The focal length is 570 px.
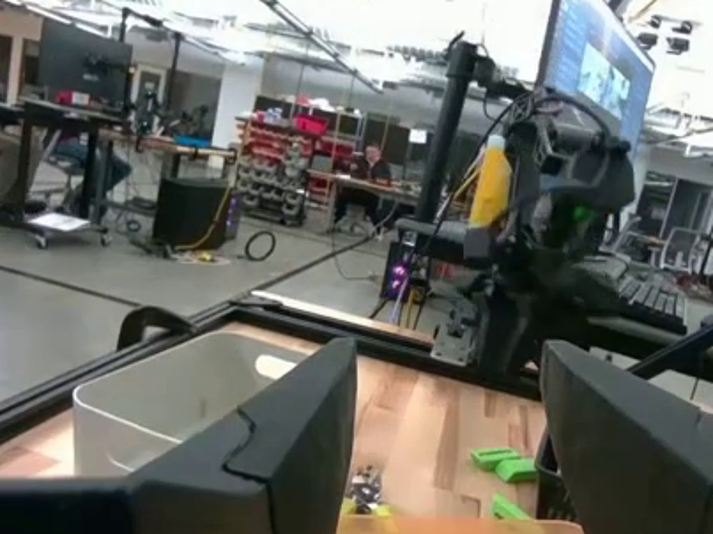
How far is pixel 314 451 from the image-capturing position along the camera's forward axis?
7.5 centimetres

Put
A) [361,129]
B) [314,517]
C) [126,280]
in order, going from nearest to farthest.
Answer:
[314,517] < [126,280] < [361,129]

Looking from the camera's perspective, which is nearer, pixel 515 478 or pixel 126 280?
pixel 515 478

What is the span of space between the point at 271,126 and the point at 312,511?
497.9 centimetres

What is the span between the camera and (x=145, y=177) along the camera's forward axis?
15.872 ft

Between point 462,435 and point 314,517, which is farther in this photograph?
point 462,435

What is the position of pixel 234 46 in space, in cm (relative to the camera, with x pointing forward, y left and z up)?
(509.1, 106.9, 194.2)

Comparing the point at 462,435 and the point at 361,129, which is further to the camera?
the point at 361,129

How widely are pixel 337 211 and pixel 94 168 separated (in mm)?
1843

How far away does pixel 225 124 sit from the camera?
5.222 m

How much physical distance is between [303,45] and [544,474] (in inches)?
196.01

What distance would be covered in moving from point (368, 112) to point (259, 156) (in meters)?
1.025

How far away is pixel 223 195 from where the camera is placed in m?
4.253

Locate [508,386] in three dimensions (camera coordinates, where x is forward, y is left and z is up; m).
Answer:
(0.745, -0.201, -0.158)

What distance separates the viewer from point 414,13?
4638mm

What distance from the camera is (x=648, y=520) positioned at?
0.067 m

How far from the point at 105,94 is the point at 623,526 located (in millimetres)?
4603

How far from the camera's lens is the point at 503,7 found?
443.4 cm

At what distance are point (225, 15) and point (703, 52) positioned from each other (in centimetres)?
388.7

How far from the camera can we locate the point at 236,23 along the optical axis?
502.4 cm

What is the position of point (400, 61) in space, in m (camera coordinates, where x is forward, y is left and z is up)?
(4.789, -0.377, 1.741)

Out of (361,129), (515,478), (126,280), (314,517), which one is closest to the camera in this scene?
(314,517)

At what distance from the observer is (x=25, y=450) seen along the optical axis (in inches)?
18.39
